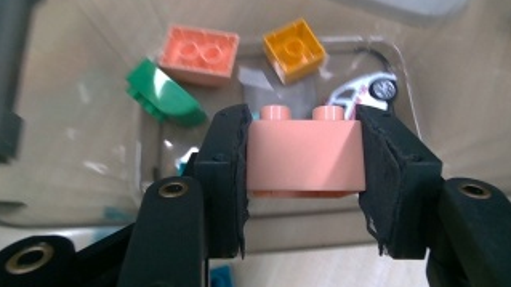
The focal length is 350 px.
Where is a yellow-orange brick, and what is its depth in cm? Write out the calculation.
Location: (295, 50)
Endpoints: (271, 62), (317, 39)
Size in the image = √((317 − 271)² + (62 − 39)²) = 51 px
Physical size ≈ 3.5 cm
Distance from the camera = focal length × physical size ÷ size in the image = 350 × 3.5 ÷ 51 = 24.0 cm
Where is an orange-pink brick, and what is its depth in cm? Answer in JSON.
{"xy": [199, 53], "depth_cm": 23.1}
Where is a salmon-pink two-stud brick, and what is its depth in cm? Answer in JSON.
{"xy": [301, 156], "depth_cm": 10.1}
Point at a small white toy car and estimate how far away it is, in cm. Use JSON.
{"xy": [366, 88], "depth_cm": 21.0}
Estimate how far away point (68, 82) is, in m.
0.253
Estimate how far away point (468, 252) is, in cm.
5.8
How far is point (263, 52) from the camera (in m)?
0.261
